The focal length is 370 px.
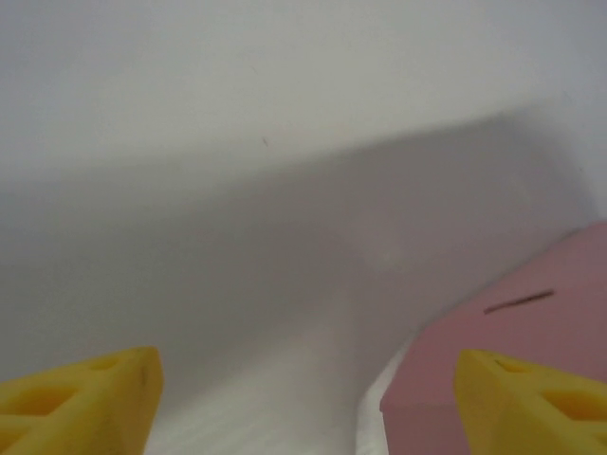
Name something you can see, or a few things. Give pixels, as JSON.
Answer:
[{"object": "paper box", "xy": [513, 332]}]

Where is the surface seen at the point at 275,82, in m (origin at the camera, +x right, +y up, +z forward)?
(-0.011, 0.067, 0.171)

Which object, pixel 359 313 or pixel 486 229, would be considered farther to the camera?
pixel 486 229

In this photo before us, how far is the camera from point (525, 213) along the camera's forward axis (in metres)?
0.24

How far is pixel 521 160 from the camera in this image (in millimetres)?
253

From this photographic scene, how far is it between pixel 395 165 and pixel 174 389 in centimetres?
14.4

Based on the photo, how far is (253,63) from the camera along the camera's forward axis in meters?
0.17

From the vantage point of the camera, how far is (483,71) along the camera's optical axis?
260 millimetres

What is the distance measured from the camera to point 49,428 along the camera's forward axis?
0.06 metres

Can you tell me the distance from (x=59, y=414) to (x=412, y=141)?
0.19m

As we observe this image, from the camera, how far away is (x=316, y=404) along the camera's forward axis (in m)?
0.14

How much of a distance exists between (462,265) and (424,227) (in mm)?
31

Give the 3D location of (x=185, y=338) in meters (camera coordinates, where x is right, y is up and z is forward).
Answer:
(-0.039, -0.037, 0.125)

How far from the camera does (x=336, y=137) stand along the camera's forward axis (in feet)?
0.59

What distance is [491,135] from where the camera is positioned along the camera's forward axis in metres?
0.24

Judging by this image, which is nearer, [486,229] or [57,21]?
[57,21]

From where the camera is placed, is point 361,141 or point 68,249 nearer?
point 68,249
